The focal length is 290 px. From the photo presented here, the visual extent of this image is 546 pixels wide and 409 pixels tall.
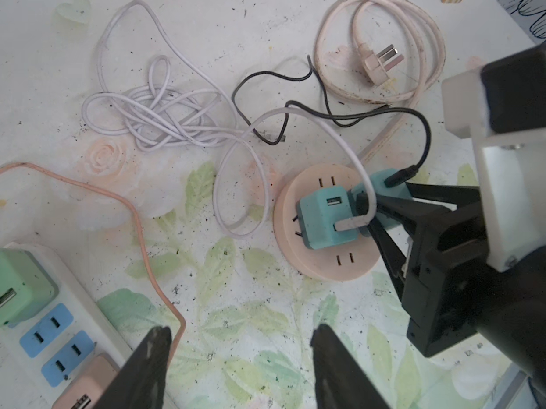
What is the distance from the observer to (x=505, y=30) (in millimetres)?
439

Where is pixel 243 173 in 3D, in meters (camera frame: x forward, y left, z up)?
(0.292, 0.032, 0.030)

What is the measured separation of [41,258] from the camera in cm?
20.7

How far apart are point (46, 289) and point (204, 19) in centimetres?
28.8

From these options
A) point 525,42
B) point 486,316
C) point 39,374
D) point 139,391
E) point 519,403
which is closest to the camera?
point 139,391

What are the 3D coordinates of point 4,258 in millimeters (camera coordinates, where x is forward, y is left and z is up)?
(163, 160, -30)

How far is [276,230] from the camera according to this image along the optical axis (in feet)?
0.925

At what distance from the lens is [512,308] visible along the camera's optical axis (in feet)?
0.507

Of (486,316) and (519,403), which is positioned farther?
(519,403)

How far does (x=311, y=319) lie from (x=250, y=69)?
0.808 feet

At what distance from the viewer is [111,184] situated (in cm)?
25.6

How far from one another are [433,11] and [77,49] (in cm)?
45.2

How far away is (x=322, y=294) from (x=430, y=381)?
0.409ft

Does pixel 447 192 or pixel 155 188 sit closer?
pixel 447 192

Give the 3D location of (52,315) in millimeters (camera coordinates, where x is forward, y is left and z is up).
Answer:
(203, 158, -74)

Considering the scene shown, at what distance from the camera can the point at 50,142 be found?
246mm

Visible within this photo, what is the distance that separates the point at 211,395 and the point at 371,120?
30.3cm

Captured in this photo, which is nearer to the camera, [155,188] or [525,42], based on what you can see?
[155,188]

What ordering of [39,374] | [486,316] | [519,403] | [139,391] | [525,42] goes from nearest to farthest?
[139,391], [486,316], [39,374], [519,403], [525,42]

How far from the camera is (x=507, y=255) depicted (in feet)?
0.510

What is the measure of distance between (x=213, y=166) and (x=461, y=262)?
207 mm

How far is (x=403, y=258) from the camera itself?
22.0cm

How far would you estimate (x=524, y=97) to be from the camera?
0.441 ft
